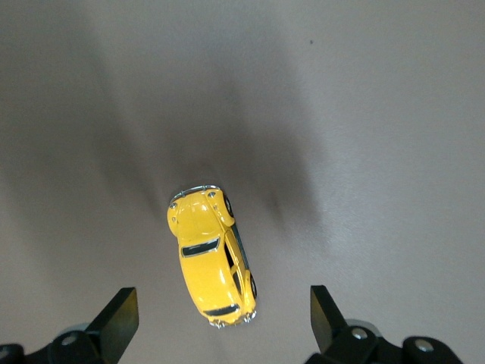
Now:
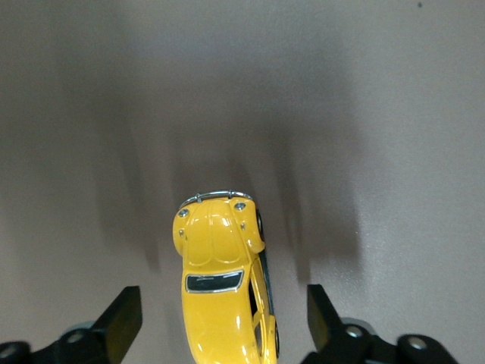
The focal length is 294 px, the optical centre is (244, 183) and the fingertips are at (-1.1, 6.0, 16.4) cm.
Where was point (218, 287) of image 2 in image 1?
[203, 250]
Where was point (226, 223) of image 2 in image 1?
[204, 208]
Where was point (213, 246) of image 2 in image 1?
[197, 225]
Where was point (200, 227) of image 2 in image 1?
[186, 214]
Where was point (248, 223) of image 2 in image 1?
[219, 205]
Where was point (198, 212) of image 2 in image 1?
[183, 204]
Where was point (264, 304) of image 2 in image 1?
[238, 260]
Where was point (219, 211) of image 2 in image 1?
[198, 200]
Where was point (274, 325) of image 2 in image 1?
[250, 276]
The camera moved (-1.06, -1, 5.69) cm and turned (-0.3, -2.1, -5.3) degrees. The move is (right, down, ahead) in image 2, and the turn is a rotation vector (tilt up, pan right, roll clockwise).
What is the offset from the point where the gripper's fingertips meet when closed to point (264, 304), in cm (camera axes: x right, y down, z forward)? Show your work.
Same point in image 1: (238, 260)
Lens distortion: small
Without the rotation = (238, 260) rotated by (0.3, 2.1, 5.3) degrees = (242, 258)
Disparity in y = 258 - 304 = -46 px
Pixels from centre = 258 - 183 = 75 px
Depth = (focal length * move down - pixels from centre * move ahead) / disparity = (294 * (-1) - 75 * 5.69) / (-46) = (-294 - 426.75) / (-46) = -720.75 / (-46) = 15.7 cm
Right of the camera = (x - centre x) * depth / focal length = (264 - 244) * 15.7 / 294 = 1.1 cm
Down from the camera = (y - centre y) * depth / focal length = (304 - 183) * 15.7 / 294 = 6.5 cm
Offset = (right, down, depth) - fingertips = (1.1, 6.5, 15.7) - (-1.1, 6.0, 16.4) = (2.2, 0.5, -0.7) cm
Between the fingers? maybe
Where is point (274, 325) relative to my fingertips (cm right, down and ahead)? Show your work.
Same point in image 1: (250, 276)
Lens distortion: small
Without the rotation = (250, 276) rotated by (0.3, 2.1, 5.3) degrees = (252, 275)
Disparity in y = 275 - 325 = -50 px
Pixels from centre = 275 - 183 = 92 px
Depth = (focal length * move down - pixels from centre * move ahead) / disparity = (294 * (-1) - 92 * 5.69) / (-50) = (-294 - 523.48) / (-50) = -817.48 / (-50) = 16.3 cm
Right of the camera = (x - centre x) * depth / focal length = (274 - 244) * 16.3 / 294 = 1.7 cm
Down from the camera = (y - centre y) * depth / focal length = (325 - 183) * 16.3 / 294 = 7.9 cm
Offset = (right, down, depth) - fingertips = (1.7, 7.9, 16.3) - (-1.1, 6.0, 16.4) = (2.8, 1.9, -0.1) cm
Between the fingers? no
